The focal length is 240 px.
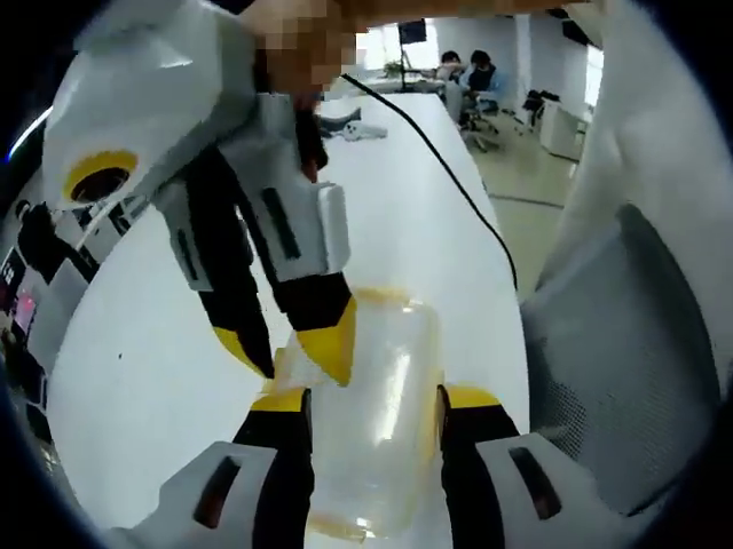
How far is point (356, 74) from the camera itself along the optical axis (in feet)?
11.682

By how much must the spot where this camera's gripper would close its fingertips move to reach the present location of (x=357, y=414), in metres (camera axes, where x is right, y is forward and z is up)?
(-0.010, 0.066, -0.072)

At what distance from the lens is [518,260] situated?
4.219 ft

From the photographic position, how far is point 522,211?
1.580 metres

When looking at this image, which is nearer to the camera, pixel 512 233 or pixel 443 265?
pixel 443 265

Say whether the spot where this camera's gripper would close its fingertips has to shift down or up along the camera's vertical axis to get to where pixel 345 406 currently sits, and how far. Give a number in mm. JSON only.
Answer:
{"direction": "down", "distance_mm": 67}

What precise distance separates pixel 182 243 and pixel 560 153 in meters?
3.893

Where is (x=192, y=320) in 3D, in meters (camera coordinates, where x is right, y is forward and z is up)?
(-0.259, 0.277, -0.064)

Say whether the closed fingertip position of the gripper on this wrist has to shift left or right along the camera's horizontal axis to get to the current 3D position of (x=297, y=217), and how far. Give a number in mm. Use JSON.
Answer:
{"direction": "left", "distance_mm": 24}

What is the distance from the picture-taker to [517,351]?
0.688 feet

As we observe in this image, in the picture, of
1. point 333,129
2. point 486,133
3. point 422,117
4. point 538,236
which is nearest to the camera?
point 333,129

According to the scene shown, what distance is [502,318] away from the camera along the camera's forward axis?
0.238 m

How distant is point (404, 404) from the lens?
0.632 feet

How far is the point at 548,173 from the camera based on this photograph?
6.525 feet

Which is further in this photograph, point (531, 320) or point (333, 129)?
point (333, 129)

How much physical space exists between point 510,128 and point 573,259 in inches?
171.59

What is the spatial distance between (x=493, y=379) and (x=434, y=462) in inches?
3.77

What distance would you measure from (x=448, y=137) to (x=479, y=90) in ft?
8.201

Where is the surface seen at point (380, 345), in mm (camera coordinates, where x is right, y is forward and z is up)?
(8, 232, -68)

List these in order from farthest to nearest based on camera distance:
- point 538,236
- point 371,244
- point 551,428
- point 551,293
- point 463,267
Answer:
1. point 538,236
2. point 371,244
3. point 463,267
4. point 551,293
5. point 551,428

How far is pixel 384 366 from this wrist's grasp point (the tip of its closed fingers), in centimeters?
10.1

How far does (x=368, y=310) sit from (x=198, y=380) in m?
0.228

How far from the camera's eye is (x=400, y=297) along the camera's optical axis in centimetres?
26.7

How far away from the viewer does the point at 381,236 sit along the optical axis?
0.341m

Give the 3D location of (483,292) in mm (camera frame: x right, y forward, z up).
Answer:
(130, 262, -19)

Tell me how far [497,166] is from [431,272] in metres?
2.419
